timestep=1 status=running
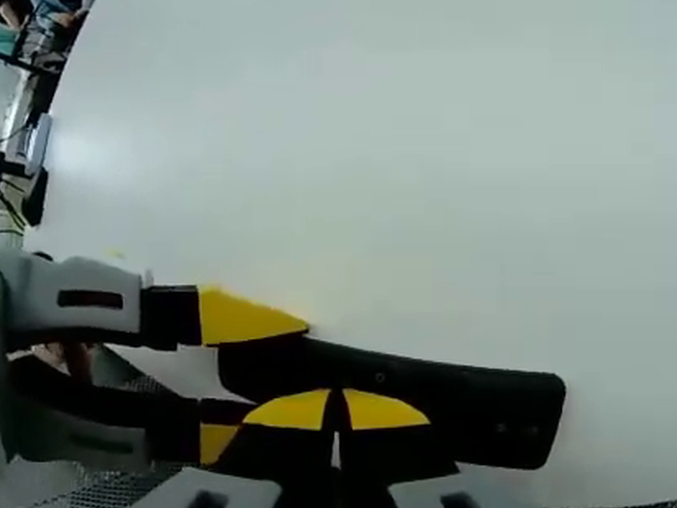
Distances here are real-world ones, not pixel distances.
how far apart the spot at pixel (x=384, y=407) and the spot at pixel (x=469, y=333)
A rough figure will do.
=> Between the spot at pixel (x=384, y=407) and the spot at pixel (x=469, y=333), the distance is 2in.
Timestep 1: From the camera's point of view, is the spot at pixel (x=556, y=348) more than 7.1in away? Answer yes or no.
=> no
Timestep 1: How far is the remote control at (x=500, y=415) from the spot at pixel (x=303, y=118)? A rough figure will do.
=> The distance from the remote control at (x=500, y=415) to the spot at pixel (x=303, y=118) is 6in.
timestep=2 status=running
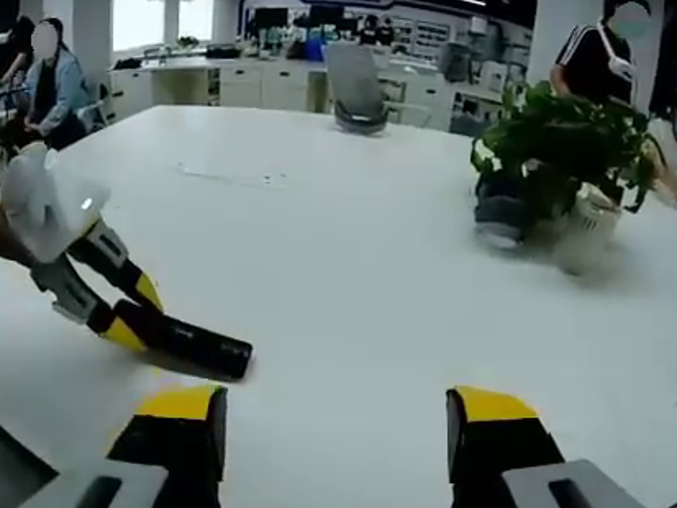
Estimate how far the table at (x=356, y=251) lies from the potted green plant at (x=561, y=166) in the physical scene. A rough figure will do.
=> The straight-line distance between the potted green plant at (x=561, y=166) and the table at (x=356, y=251) is 15in.
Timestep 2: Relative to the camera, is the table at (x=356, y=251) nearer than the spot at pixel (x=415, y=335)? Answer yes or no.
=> no
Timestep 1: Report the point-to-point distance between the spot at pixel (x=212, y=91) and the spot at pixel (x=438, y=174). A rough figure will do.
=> Between the spot at pixel (x=212, y=91) and the spot at pixel (x=438, y=174), the distance is 6in.
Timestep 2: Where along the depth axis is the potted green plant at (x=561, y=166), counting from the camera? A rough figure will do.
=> The camera depth at the potted green plant at (x=561, y=166) is 19in.
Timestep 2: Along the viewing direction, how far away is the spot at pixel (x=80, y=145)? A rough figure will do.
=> Along the camera's viewing axis, the spot at pixel (x=80, y=145) is 31in out.
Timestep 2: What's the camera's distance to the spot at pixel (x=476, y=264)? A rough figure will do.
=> The spot at pixel (x=476, y=264) appears at a camera distance of 19in.
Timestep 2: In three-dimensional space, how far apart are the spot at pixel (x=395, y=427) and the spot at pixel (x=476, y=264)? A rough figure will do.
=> The 3D distance between the spot at pixel (x=395, y=427) and the spot at pixel (x=476, y=264) comes to 12in.
